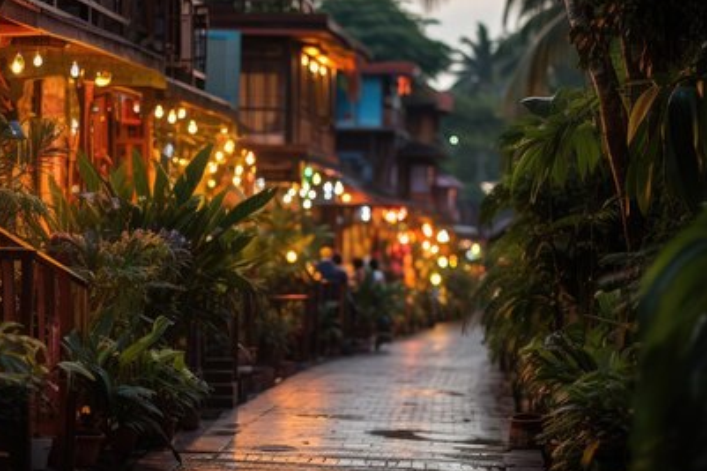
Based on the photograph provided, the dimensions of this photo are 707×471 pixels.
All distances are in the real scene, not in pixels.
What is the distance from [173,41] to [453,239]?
3508cm

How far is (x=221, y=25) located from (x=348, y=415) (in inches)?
827

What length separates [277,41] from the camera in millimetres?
41474

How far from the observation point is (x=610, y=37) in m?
13.3

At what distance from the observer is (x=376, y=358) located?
33.3m

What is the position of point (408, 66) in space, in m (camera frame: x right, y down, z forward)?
(1.75, -5.42, 60.39)

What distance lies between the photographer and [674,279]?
233 inches

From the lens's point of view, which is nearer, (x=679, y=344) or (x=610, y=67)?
(x=679, y=344)

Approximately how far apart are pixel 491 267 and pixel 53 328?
9822 millimetres

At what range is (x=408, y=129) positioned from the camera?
2727 inches

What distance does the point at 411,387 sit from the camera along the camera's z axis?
25.6 m

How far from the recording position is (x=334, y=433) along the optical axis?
18286 mm

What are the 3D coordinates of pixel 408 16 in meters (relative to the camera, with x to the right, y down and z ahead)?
(2.14, -8.57, 73.92)

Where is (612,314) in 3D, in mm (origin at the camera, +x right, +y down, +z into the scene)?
(1845, 565, 13486)

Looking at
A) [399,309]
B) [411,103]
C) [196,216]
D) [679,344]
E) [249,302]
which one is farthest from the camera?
[411,103]

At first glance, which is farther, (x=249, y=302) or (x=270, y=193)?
(x=249, y=302)

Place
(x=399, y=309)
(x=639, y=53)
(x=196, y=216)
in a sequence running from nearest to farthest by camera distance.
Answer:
(x=639, y=53) → (x=196, y=216) → (x=399, y=309)

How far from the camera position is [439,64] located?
7478 cm

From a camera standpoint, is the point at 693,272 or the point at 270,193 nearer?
the point at 693,272

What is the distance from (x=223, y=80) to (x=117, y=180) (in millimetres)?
15625

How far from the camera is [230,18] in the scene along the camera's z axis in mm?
40277

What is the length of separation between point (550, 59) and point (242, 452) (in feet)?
69.6

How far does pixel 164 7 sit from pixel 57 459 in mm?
12662
